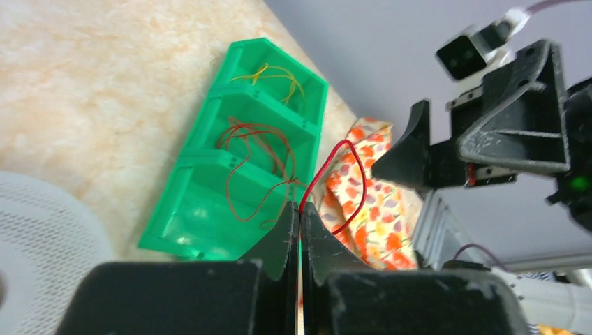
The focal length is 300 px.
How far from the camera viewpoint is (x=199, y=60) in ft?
1.637

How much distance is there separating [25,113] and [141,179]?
13.7cm

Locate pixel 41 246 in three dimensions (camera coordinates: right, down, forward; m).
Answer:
(-0.217, 0.066, 0.249)

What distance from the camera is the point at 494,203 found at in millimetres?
737

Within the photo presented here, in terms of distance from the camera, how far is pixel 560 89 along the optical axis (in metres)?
0.218

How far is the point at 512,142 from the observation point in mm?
210

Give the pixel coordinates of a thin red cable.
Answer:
(364, 183)

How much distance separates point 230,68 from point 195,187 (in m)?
0.198

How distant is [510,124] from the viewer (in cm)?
21.4

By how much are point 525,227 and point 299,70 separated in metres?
0.671

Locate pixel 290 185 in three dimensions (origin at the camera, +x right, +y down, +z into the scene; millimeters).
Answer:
(-14, 25, 416)

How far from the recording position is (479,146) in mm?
200

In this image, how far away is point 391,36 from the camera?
639 millimetres

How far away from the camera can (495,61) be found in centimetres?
28.4

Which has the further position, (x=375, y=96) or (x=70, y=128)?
(x=375, y=96)

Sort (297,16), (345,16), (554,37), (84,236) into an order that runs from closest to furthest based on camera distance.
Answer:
(84,236)
(554,37)
(345,16)
(297,16)

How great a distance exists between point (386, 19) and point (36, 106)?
606 millimetres
